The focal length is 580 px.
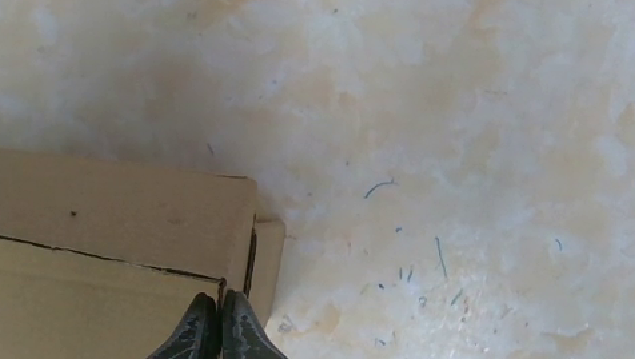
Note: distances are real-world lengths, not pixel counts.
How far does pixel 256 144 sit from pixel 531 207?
165 millimetres

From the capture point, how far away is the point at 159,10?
35.8 cm

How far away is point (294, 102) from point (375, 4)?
0.242 feet

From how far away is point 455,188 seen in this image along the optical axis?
0.354m

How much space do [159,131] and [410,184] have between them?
15.7 centimetres

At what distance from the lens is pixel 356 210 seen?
35.4 centimetres

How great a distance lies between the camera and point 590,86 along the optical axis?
1.164 ft

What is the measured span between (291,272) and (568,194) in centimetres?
16.6

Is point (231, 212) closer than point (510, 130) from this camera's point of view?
Yes

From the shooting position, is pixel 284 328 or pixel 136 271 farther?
pixel 284 328

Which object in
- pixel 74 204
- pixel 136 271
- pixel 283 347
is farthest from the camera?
pixel 283 347

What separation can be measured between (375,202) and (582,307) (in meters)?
0.133

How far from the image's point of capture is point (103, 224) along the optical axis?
0.575ft

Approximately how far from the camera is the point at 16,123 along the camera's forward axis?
0.357 metres

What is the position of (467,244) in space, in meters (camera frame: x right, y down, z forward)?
(0.087, 0.039, 0.353)

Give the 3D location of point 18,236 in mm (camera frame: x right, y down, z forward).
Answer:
(-91, 17, 164)

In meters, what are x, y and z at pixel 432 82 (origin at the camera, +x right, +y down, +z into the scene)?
(0.066, -0.056, 0.356)

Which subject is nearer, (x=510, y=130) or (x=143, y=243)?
(x=143, y=243)

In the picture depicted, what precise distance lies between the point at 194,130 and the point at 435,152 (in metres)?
0.146

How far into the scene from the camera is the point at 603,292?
1.154 ft

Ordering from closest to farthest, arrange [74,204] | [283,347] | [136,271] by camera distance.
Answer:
[136,271]
[74,204]
[283,347]

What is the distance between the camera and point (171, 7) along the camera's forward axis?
358 millimetres

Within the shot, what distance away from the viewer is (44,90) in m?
0.357
